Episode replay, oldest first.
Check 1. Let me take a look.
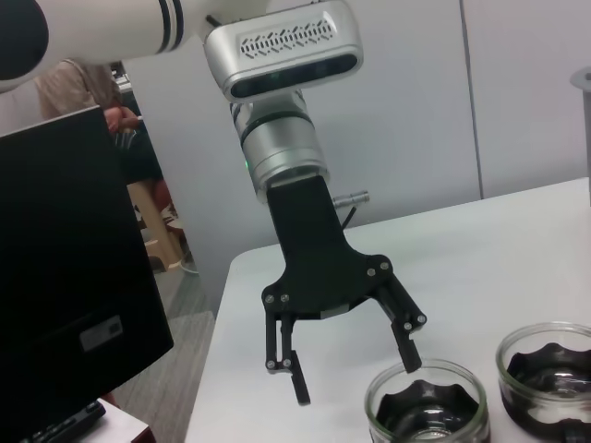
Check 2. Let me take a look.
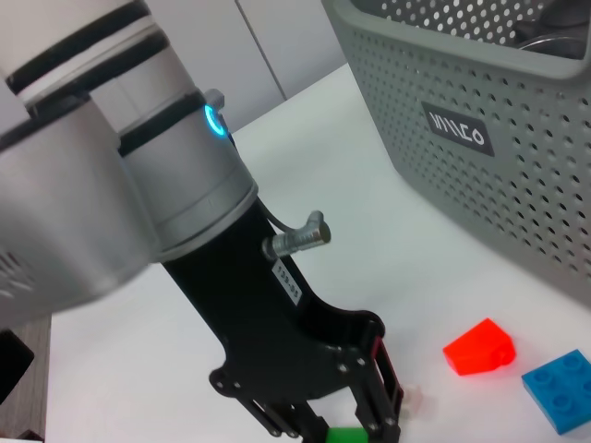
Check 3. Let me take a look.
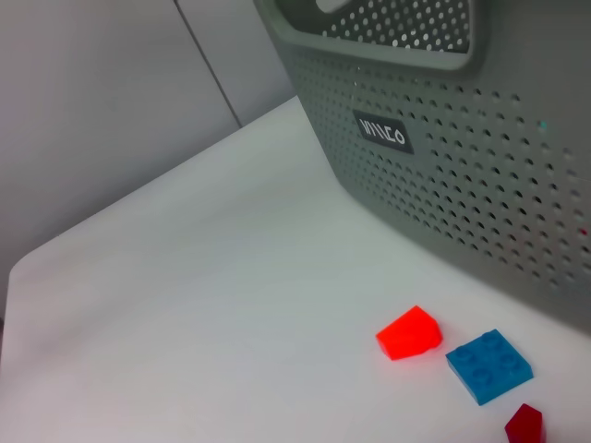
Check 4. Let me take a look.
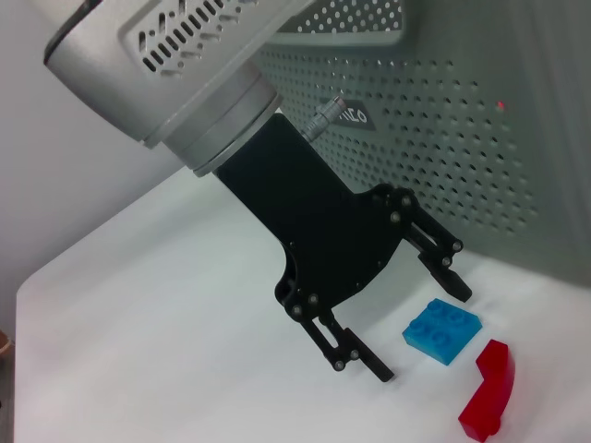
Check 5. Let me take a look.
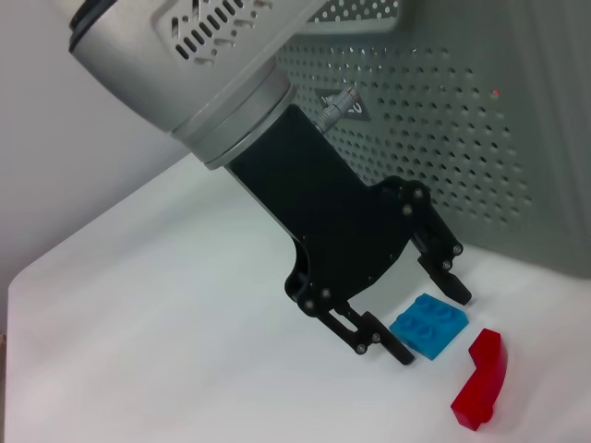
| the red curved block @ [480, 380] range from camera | 10.5 inches |
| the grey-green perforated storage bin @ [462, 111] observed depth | 10.5 inches |
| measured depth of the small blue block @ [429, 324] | 12.3 inches |
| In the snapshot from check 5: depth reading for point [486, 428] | 10.3 inches |
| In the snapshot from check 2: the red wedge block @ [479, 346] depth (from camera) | 11.6 inches |
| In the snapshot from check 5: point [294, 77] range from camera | 15.1 inches |
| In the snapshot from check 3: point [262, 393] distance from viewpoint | 13.6 inches |
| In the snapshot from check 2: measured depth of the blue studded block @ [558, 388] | 10.4 inches |
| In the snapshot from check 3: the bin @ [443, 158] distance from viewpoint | 11.1 inches |
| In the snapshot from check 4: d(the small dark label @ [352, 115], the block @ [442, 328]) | 5.5 inches |
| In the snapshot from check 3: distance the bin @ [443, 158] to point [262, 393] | 7.0 inches |
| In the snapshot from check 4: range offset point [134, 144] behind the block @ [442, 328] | 16.3 inches |
